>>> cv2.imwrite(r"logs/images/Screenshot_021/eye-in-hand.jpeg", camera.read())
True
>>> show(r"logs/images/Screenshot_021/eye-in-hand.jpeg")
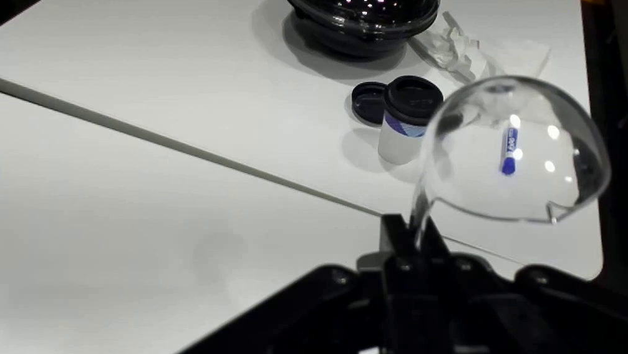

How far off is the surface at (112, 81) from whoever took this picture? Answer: 64.7cm
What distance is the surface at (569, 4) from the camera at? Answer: 99.1cm
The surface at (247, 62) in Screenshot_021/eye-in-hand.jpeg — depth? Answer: 71.4cm
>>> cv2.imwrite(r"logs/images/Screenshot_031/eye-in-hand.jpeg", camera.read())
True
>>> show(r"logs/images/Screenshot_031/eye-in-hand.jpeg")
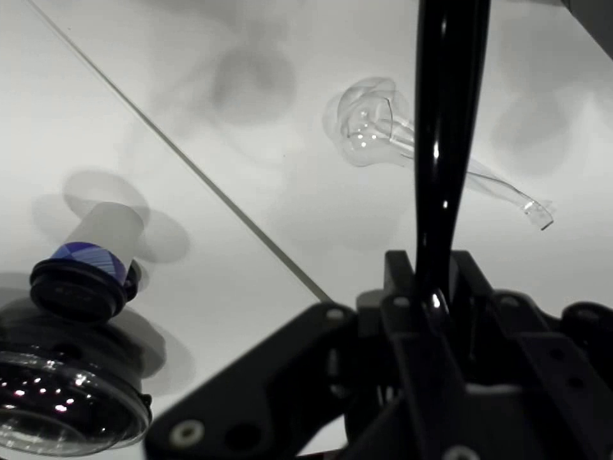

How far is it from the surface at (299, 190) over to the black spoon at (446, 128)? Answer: 31.4cm
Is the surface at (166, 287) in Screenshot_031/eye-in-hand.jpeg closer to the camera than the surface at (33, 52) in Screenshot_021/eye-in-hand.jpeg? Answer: yes
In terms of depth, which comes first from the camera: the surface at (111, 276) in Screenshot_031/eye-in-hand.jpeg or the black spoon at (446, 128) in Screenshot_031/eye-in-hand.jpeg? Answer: the black spoon at (446, 128) in Screenshot_031/eye-in-hand.jpeg
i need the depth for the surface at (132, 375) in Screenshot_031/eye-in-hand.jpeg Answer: 61.5cm
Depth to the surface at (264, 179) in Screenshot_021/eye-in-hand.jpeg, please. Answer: 57.6cm
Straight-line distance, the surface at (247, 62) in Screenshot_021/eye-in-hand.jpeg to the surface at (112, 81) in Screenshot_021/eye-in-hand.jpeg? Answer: 19.5cm
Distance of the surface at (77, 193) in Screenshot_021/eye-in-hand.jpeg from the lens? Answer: 52.4cm
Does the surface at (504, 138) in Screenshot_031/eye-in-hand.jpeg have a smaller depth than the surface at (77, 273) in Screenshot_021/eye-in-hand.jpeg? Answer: yes
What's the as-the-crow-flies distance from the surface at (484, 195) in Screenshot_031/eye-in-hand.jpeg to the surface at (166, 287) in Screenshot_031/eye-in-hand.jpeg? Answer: 37.0cm
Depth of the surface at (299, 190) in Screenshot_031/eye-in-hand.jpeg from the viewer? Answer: 43.8cm
